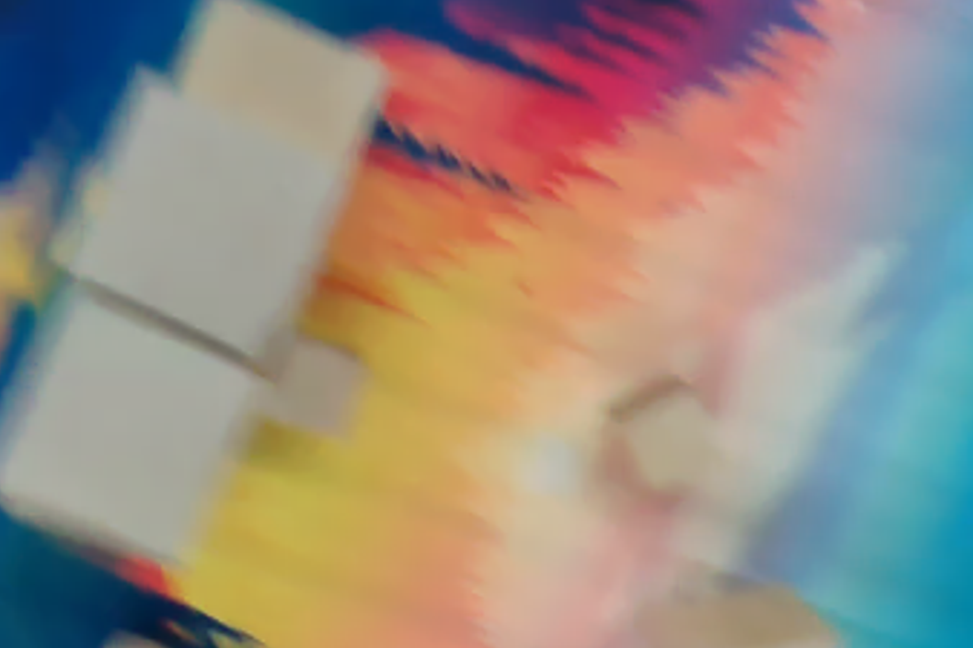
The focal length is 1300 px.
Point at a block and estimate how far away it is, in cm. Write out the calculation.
Location: (125, 413)
Endpoints: (14, 385), (213, 482)
Apparent size = sqrt((213 - 14)**2 + (482 - 385)**2) = 221 px
Physical size ~ 6.0 cm
Distance = focal length * physical size / apparent size = 1300 * 6.0 / 221 = 35.3 cm
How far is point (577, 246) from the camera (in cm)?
48.2
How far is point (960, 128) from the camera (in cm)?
48.7
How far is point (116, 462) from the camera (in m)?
0.36
